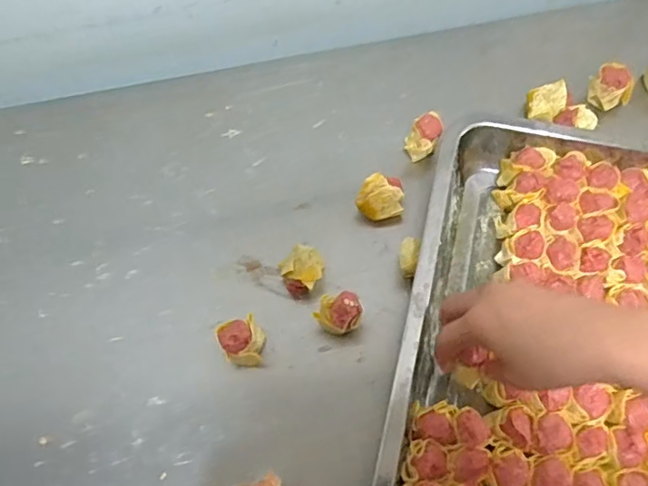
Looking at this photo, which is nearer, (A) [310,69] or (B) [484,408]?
(B) [484,408]

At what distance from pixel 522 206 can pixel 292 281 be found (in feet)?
0.684

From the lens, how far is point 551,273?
451 millimetres

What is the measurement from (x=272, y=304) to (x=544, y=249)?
235 millimetres

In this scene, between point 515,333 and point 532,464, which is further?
point 532,464

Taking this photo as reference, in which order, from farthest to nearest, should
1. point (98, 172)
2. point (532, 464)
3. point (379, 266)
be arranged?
point (98, 172)
point (379, 266)
point (532, 464)

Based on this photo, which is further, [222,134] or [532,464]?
[222,134]

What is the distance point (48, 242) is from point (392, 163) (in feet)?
1.116

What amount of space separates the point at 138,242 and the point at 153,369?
0.128 meters

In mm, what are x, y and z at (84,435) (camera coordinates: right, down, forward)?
(-196, 158, 458)

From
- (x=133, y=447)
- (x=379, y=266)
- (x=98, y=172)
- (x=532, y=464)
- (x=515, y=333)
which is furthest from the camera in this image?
(x=98, y=172)

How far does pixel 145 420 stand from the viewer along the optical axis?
458mm

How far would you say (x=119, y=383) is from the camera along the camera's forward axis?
471 millimetres

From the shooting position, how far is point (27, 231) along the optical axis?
21.22 inches

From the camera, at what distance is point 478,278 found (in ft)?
1.600

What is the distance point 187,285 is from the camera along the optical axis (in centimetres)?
50.5

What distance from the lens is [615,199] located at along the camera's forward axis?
0.476 meters

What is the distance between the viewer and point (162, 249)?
20.82 inches

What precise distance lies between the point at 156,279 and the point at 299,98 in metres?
0.237

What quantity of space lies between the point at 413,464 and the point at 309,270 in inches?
6.78

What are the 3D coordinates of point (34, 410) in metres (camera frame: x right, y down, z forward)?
(-0.242, 0.140, 0.466)

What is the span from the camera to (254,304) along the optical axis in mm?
490

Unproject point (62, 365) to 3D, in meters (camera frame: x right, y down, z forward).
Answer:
(-0.225, 0.106, 0.480)
